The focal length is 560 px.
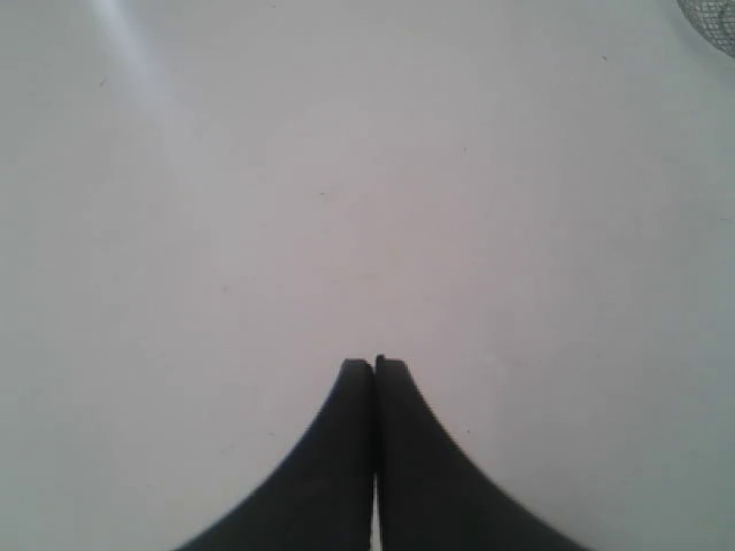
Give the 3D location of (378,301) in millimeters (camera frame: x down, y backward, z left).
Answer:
(24, -267, -6)

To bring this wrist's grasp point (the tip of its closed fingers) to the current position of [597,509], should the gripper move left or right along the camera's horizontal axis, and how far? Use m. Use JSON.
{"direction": "right", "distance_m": 0.078}

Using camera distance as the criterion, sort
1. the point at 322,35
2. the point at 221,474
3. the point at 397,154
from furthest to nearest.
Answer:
the point at 322,35
the point at 397,154
the point at 221,474

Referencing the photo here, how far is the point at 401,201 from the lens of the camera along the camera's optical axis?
310mm

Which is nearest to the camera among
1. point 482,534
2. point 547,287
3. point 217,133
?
point 482,534

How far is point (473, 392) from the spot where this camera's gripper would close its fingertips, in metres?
0.121

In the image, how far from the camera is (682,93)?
33.5 cm

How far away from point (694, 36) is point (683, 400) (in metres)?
0.266

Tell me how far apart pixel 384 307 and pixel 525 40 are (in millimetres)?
242

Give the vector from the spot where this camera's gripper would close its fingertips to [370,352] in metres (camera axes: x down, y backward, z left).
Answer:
(0.014, -0.129, 0.000)

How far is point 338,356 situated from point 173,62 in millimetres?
314

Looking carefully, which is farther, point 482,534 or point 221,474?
point 221,474

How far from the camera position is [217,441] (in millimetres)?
232

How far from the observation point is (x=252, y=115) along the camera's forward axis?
0.389 meters

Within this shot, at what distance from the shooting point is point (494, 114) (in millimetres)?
349

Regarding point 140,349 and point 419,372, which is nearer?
point 419,372

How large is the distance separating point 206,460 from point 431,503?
183 mm

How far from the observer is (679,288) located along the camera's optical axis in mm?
249

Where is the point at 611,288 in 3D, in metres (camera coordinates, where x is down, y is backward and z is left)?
(0.017, -0.254, -0.110)

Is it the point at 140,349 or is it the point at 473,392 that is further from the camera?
the point at 140,349

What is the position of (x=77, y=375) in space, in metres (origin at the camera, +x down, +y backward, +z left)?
(0.058, -0.264, 0.133)

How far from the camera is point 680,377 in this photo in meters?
0.222

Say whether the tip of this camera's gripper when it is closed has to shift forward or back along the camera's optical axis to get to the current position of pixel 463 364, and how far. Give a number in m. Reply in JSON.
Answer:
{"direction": "forward", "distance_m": 0.119}

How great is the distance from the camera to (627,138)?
317mm

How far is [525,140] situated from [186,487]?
249 millimetres

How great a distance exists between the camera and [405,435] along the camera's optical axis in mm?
85

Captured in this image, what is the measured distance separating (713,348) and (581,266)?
61 mm
